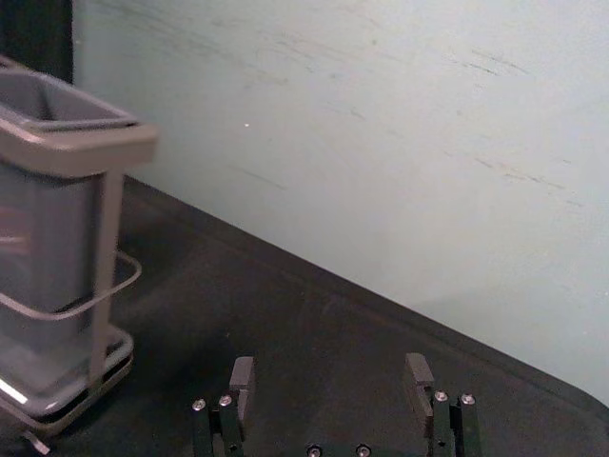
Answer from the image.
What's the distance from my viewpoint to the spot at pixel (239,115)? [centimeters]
About 70.4 centimeters.
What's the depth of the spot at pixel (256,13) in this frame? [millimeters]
About 632 millimeters.
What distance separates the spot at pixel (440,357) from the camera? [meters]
About 0.361 meters.
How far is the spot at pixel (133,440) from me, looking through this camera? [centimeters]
About 21.4 centimeters.
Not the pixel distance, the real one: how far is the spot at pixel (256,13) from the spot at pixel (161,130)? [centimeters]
About 30.1 centimeters.
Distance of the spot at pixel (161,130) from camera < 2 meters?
Yep.
